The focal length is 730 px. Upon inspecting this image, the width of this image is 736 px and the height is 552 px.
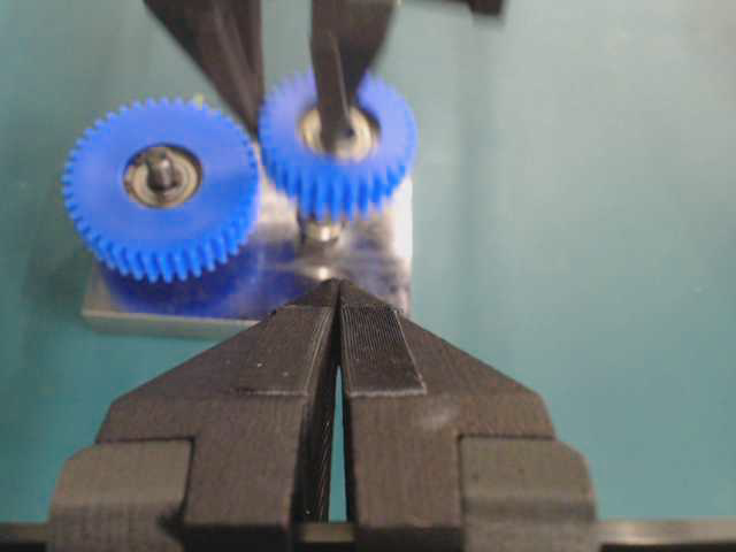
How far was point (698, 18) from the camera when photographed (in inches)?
18.53

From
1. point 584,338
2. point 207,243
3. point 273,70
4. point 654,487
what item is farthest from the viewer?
point 273,70

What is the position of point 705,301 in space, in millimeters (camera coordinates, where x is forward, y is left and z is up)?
(375, -180, -16)

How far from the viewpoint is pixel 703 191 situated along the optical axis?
1.336 feet

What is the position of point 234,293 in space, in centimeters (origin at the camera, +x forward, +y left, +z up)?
(33.6, 5.5, -1.0)

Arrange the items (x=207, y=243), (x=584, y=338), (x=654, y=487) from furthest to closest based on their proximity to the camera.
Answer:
(x=584, y=338), (x=654, y=487), (x=207, y=243)

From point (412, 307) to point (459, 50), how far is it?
0.576 ft

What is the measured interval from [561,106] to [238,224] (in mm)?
222

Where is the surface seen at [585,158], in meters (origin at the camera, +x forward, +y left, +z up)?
(0.412, -0.130, 0.064)

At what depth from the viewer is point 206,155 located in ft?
1.045

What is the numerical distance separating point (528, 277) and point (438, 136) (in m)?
0.097

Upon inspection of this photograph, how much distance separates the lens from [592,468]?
0.332 m

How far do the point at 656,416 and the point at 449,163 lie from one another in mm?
167

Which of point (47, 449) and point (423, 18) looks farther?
point (423, 18)

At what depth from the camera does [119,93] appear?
0.408 m

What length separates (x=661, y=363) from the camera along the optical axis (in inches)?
14.09

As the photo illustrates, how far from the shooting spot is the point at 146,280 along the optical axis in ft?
1.099

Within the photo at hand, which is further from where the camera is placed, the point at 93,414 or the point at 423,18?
the point at 423,18

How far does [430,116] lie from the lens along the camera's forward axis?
16.42 inches

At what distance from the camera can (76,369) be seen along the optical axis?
13.19 inches

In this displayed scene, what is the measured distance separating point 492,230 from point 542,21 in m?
0.161

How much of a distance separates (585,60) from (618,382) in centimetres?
20.6

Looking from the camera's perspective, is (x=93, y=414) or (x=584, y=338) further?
(x=584, y=338)
